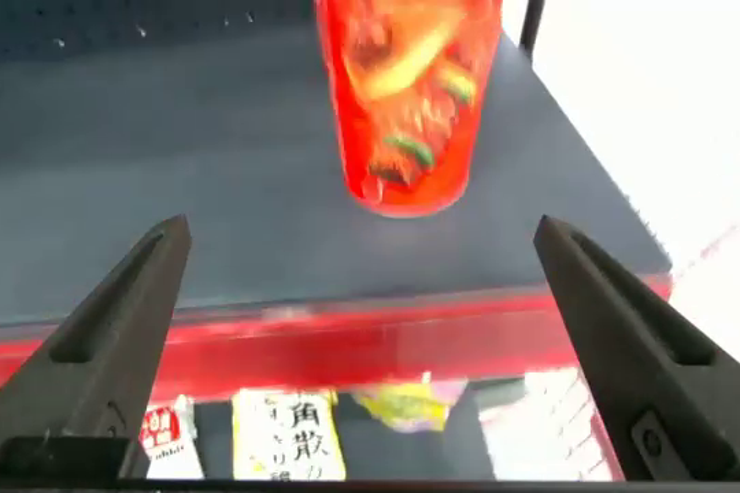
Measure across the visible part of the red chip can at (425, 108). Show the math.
Real size ≈ 6.3 cm
Endpoints: (335, 108), (481, 108)
Size in pixels = 481 - 335 = 146 px
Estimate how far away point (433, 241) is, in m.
0.22
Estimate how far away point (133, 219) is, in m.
0.25
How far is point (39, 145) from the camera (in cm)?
30.5
